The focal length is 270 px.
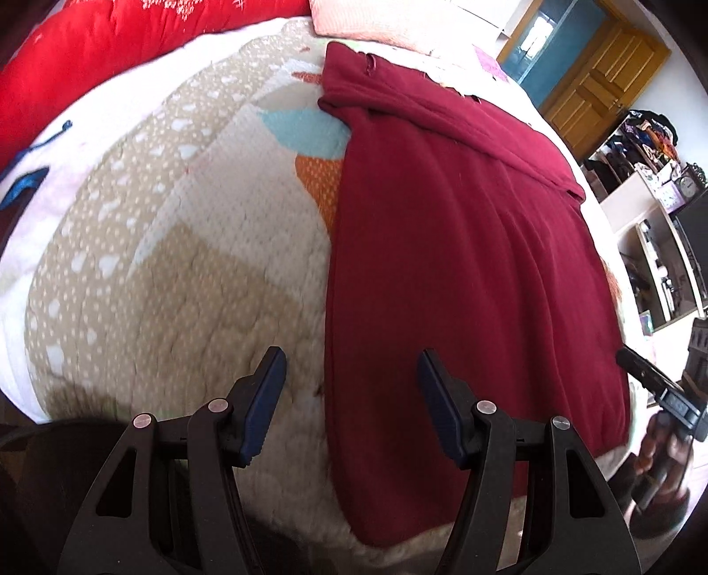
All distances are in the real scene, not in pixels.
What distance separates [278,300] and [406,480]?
110 mm

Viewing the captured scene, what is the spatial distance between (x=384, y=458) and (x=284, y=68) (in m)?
0.383

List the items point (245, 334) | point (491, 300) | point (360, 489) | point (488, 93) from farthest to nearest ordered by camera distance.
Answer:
point (488, 93), point (491, 300), point (245, 334), point (360, 489)

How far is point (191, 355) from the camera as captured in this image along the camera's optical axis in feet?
0.367

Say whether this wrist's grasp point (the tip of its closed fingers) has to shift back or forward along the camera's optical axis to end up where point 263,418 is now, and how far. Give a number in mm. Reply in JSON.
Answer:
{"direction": "back", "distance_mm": 47}

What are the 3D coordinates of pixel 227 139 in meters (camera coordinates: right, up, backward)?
(-0.092, 0.113, -0.167)

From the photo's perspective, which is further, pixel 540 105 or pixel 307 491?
pixel 540 105

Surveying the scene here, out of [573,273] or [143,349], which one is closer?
[143,349]

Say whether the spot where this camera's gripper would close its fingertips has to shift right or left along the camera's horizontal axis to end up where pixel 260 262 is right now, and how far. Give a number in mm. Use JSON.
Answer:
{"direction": "left", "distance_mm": 47}

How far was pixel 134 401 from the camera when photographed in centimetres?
9.4

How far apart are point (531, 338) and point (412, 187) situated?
134 mm

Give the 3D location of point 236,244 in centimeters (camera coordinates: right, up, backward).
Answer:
(-6.2, 2.5, -13.8)

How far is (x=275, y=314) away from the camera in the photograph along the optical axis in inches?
5.14

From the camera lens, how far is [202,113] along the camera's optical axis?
17.2cm

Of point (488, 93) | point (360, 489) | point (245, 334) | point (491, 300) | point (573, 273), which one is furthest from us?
point (488, 93)

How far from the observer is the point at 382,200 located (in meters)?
0.165

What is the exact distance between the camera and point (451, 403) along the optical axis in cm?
8.0

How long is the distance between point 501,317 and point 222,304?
16.4 cm

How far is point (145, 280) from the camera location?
0.113 meters

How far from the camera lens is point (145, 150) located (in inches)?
5.62

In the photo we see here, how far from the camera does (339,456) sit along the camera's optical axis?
0.105m

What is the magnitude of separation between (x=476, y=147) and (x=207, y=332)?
28.8 cm

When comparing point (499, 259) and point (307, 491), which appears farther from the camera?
point (499, 259)

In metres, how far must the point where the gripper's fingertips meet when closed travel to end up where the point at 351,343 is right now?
0.011

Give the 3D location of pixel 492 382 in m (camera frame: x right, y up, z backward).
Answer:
(0.083, -0.053, -0.137)

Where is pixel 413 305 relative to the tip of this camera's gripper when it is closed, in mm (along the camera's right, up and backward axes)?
(34, 27, -12)

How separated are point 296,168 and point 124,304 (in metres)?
0.138
